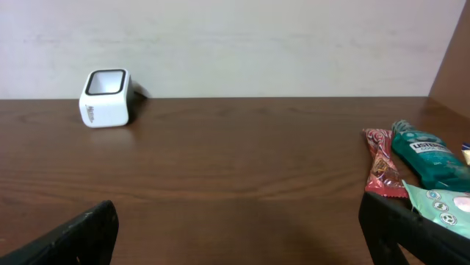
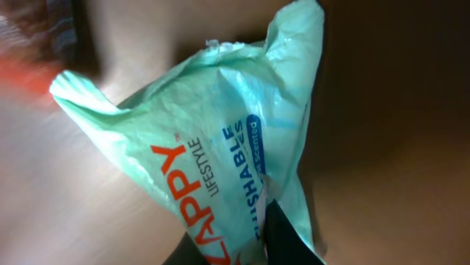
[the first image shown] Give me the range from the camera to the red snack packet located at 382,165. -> Around 13.5 inches.
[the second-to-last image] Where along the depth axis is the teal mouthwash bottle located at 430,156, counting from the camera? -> Around 13.7 inches.
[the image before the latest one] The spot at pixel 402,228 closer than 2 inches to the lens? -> No.
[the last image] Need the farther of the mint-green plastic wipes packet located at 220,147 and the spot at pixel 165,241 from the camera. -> The spot at pixel 165,241.
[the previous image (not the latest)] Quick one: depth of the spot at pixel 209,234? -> Around 10.9 inches.
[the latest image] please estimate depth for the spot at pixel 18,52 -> Around 2.7 inches.
